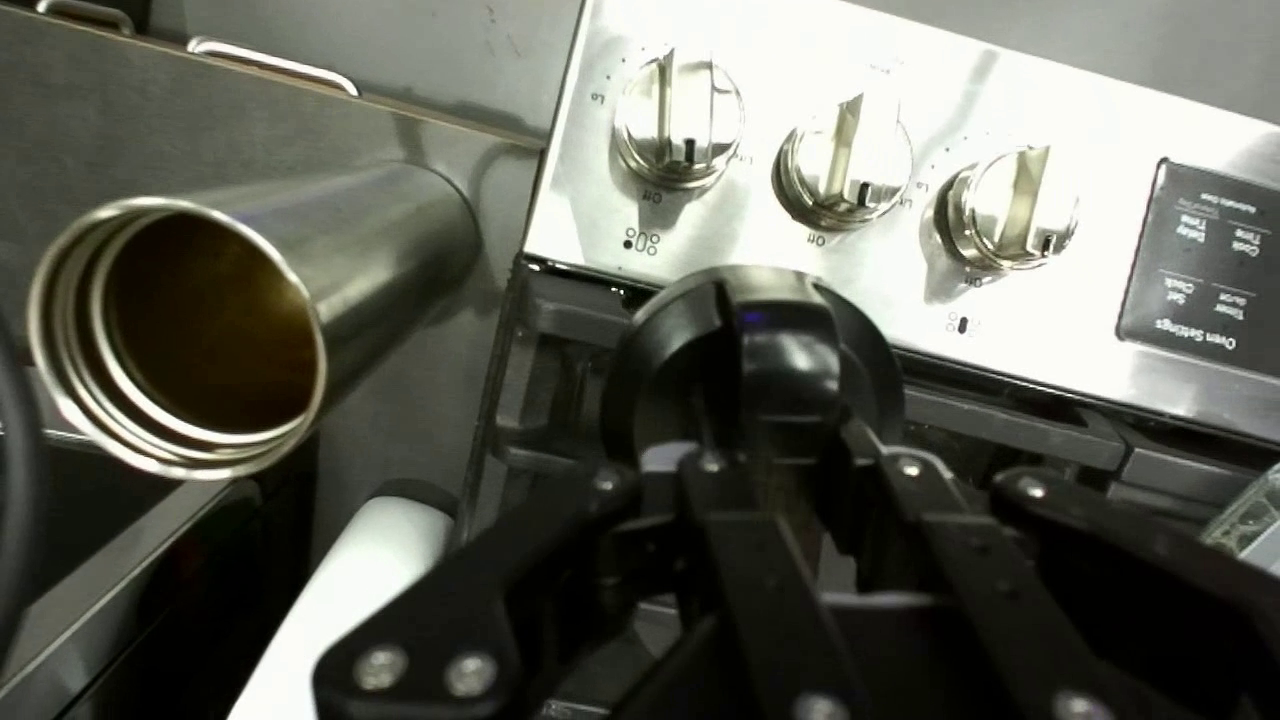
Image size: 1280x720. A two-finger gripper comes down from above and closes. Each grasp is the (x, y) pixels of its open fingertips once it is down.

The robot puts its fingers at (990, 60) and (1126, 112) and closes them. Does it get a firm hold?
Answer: No

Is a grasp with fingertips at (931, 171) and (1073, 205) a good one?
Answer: Yes

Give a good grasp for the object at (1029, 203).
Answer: [[972, 137], [1022, 295]]

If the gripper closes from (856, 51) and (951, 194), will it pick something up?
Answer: No

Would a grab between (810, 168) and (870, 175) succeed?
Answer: No

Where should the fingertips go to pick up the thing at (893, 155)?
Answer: [[789, 98], [888, 240]]

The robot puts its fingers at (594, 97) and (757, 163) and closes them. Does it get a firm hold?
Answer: Yes

